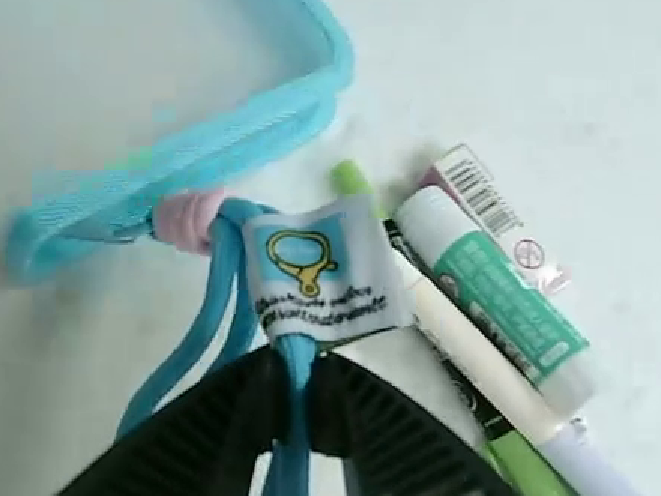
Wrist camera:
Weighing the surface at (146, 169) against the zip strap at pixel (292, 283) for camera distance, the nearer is the zip strap at pixel (292, 283).
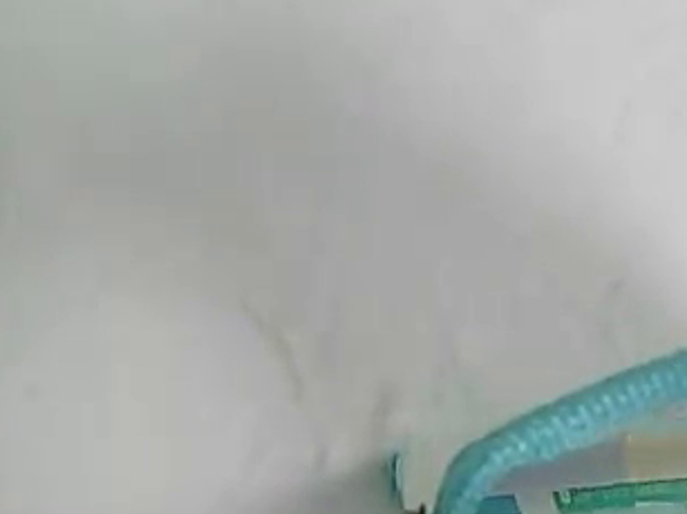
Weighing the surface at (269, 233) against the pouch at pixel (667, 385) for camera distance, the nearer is the pouch at pixel (667, 385).
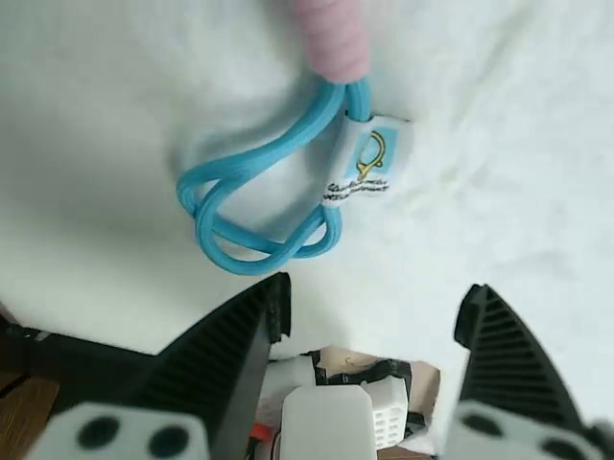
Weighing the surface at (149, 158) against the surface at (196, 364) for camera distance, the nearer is the surface at (196, 364).
